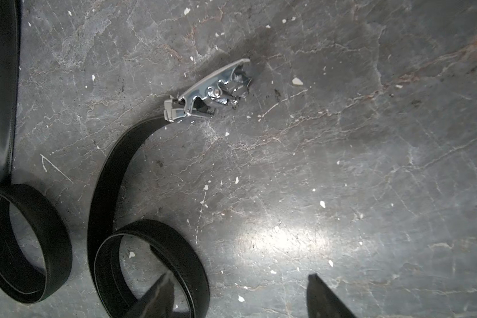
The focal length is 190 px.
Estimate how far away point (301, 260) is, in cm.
19.8
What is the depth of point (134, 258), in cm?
26.8
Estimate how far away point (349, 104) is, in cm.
16.0
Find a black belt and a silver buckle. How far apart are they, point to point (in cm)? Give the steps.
Black belt: pixel (171, 248), depth ~ 21.7 cm
Silver buckle: pixel (221, 89), depth ~ 17.0 cm
Offset in the image plane ~ 16.0 cm
Depth offset = 21.7 - 17.0 = 4.7 cm
Straight-line distance = sqrt(offset in the image plane**2 + depth offset**2) = sqrt(16.0**2 + 4.7**2) = 16.7 cm
